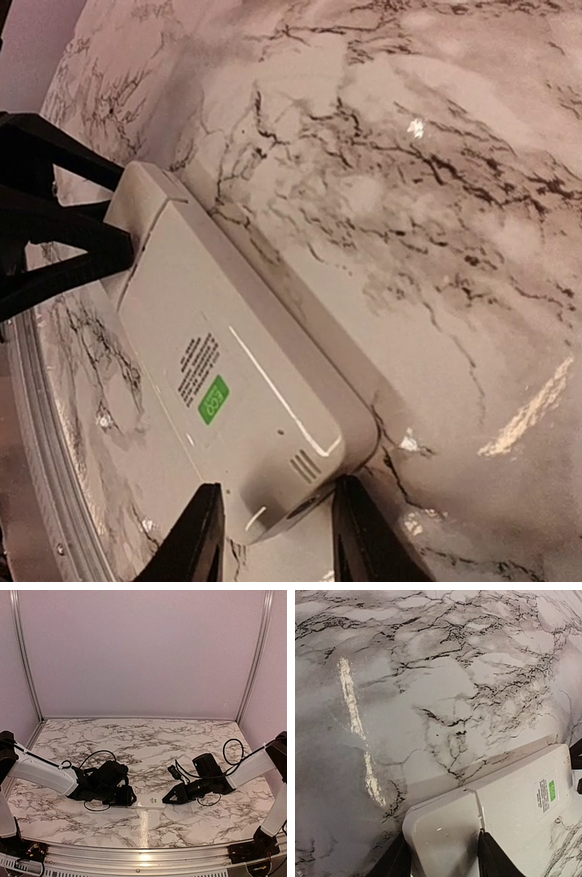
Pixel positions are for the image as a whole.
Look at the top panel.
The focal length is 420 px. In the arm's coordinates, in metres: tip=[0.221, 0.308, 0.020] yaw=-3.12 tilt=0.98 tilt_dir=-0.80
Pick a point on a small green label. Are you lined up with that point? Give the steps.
Small green label: at (212, 398)
Going straight down, the gripper lands at: (278, 497)
Gap right in the picture ≈ -0.020 m
Gap up in the picture ≈ 0.024 m
Picture right, in the arm's axes = (cos(yaw), sin(yaw)) = (cos(-3.12), sin(-3.12)) = (-1.000, -0.022)
Picture up, in the arm's axes = (-sin(yaw), cos(yaw)) = (0.022, -1.000)
Move = gap right × picture right + gap up × picture up = -0.020 × (-1.000, -0.022) + 0.024 × (0.022, -1.000) = (0.021, -0.024) m
Goal = tip + move = (0.221, 0.308) + (0.021, -0.024) = (0.242, 0.284) m
Length of the move = √(0.021² + (-0.024)²) = 0.032 m
Lined up (within 0.02 m)? 0.032 ≥ 0.02, so no
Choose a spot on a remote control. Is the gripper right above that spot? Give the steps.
Remote control: at (243, 352)
Going straight down, the gripper lands at: (278, 497)
Gap right in the picture ≈ -0.008 m
Gap up in the picture ≈ 0.036 m
Picture right, in the arm's axes = (cos(yaw), sin(yaw)) = (cos(-3.12), sin(-3.12)) = (-1.000, -0.022)
Picture up, in the arm's axes = (-sin(yaw), cos(yaw)) = (0.022, -1.000)
Move = gap right × picture right + gap up × picture up = -0.008 × (-1.000, -0.022) + 0.036 × (0.022, -1.000) = (0.009, -0.036) m
Goal = tip + move = (0.221, 0.308) + (0.009, -0.036) = (0.230, 0.272) m
Length of the move = √(0.009² + (-0.036)²) = 0.037 m
Lined up (within 0.02 m)? 0.037 ≥ 0.02, so no
